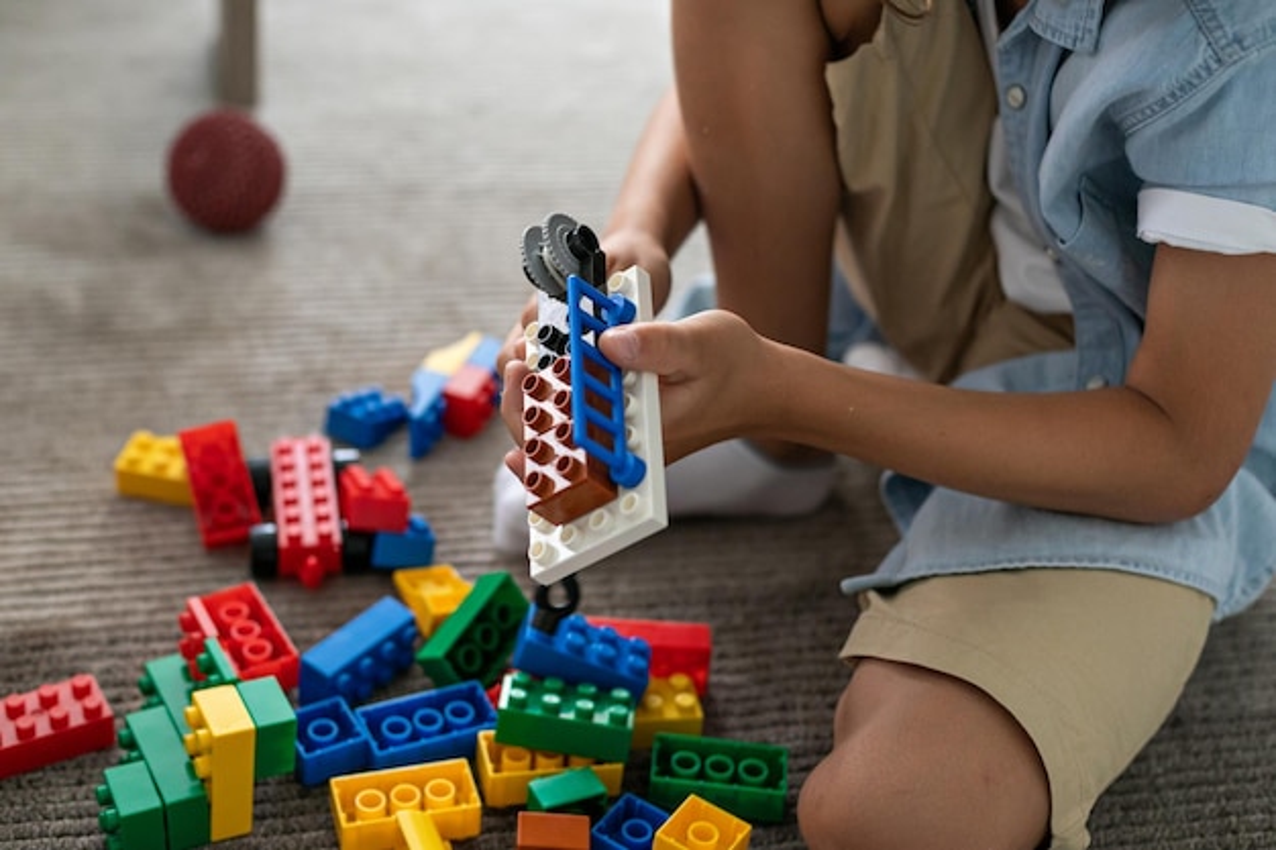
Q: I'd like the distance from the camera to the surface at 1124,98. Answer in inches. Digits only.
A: 42.7
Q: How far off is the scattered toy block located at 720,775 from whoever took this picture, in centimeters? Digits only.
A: 115.2
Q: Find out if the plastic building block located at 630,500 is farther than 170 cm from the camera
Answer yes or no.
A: No.
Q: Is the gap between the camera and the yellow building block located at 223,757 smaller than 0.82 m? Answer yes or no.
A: No.
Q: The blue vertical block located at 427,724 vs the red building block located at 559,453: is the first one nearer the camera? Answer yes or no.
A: No.
